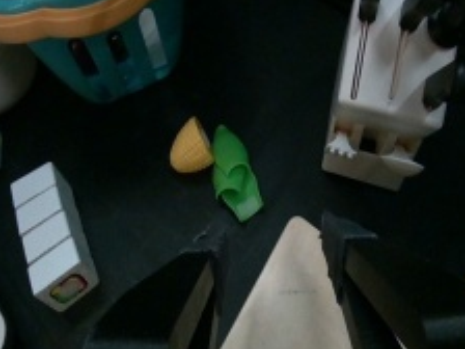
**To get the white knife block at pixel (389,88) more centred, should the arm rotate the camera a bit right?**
yes

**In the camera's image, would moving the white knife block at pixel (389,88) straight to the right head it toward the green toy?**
no

